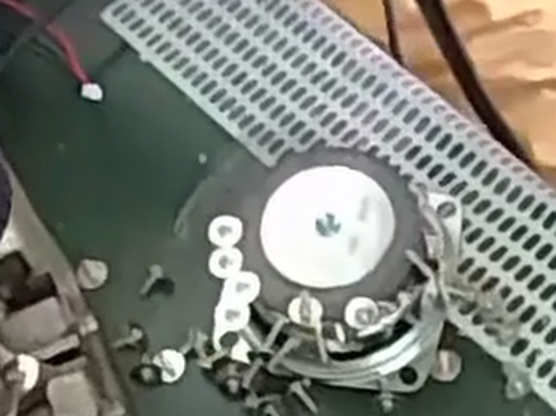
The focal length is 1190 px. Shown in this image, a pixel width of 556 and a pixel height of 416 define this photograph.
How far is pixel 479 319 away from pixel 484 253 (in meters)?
0.018

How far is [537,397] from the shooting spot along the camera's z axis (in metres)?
0.281

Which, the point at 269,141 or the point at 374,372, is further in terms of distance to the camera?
the point at 269,141

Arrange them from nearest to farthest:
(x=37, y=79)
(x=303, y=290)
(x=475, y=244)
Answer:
(x=303, y=290)
(x=475, y=244)
(x=37, y=79)

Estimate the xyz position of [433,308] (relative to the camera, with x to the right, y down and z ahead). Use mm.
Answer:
(38, 24, 286)

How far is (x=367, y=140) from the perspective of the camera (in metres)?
0.320

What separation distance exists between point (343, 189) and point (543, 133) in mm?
674

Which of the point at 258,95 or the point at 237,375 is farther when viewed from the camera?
the point at 258,95

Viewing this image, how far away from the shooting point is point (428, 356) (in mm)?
288

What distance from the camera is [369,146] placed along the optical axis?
318mm

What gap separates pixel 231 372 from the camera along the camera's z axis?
0.952 ft

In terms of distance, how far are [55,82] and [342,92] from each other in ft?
0.256

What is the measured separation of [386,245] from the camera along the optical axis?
271 mm

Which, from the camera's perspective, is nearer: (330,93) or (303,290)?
(303,290)

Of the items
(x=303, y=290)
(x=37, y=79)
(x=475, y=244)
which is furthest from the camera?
(x=37, y=79)

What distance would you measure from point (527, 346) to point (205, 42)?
128 millimetres

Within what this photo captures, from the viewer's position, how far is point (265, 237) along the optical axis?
0.280 m

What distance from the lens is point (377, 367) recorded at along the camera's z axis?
0.948 feet

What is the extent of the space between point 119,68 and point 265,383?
0.104 metres

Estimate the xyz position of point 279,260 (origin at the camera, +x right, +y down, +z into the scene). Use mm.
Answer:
(1, 12, 277)

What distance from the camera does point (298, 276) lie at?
0.274m

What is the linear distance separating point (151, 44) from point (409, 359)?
12.2cm

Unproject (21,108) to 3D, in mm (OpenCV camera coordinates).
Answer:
(-70, -28, 333)
